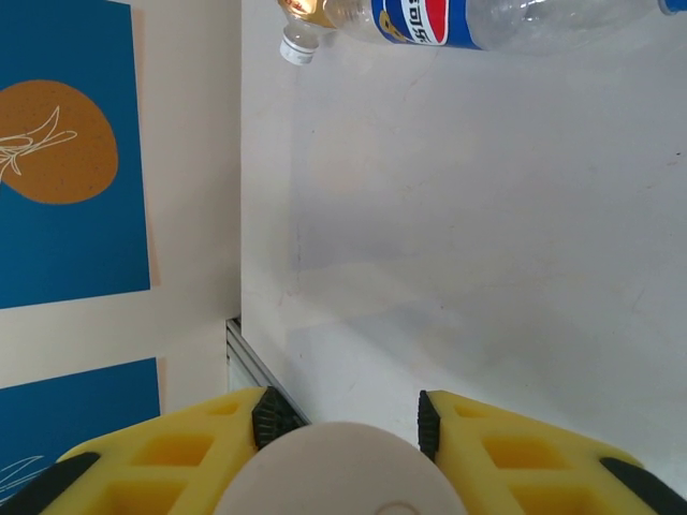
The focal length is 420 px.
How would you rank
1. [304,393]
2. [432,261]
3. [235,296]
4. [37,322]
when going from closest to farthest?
[432,261], [304,393], [37,322], [235,296]

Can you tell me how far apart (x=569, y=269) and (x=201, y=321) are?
0.643 meters

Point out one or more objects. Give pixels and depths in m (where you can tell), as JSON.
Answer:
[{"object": "white cap", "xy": [344, 472], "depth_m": 0.060}, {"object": "blue-labelled clear bottle", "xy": [462, 23]}]

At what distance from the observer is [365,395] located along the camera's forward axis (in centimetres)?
39.5

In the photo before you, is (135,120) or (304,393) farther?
(135,120)

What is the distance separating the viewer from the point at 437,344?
1.002ft

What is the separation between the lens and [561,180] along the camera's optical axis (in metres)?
0.215

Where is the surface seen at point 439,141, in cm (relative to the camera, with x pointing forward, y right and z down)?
(28.5, 6.6, -7.9)

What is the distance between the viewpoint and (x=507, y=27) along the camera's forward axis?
0.627 feet

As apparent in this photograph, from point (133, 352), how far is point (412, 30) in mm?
655

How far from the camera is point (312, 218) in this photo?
448 millimetres

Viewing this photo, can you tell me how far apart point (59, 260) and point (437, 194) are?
1.839ft

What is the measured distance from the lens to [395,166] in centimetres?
32.6

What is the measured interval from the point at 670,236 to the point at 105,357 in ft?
2.388

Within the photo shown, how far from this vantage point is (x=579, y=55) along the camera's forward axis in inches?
7.94

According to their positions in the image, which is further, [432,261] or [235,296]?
[235,296]

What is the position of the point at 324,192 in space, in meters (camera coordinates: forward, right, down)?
(0.422, -0.017, -0.065)

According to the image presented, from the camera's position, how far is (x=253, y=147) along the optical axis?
573 millimetres
